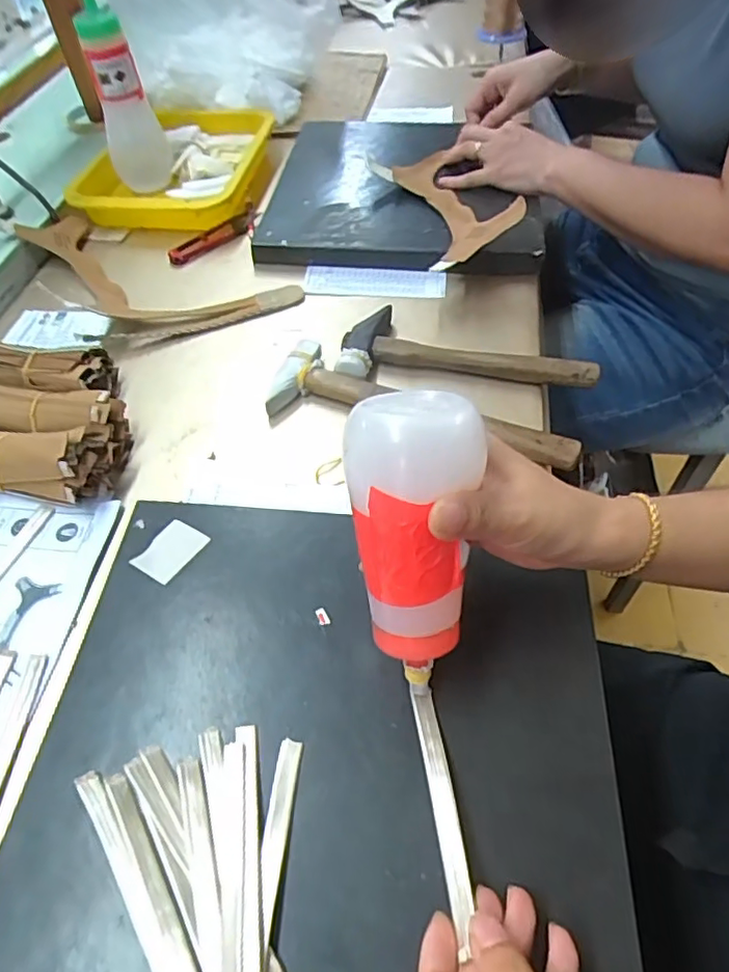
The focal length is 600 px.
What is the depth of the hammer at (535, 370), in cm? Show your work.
Edges: (338, 355), (599, 367)
Real span across the view ≈ 22.8 cm
Span in the image = √((599 − 338)² + (367 − 355)²) = 261 px
Distance from the camera = focal length × real span / span in the image = 600 × 22.8 / 261 = 52.4 cm
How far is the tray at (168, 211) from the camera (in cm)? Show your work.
Edges: (69, 184), (266, 184)
Real span across the view ≈ 24.1 cm
Span in the image = 266 − 69 = 197 px
Distance from the camera = focal length × real span / span in the image = 600 × 24.1 / 197 = 73.4 cm
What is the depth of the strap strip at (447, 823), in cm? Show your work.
Edges: (419, 687), (469, 954)
Real span across the view ≈ 13.0 cm
Span in the image = √((469 − 419)² + (954 − 687)²) = 272 px
Distance from the camera = focal length × real span / span in the image = 600 × 13.0 / 272 = 28.7 cm
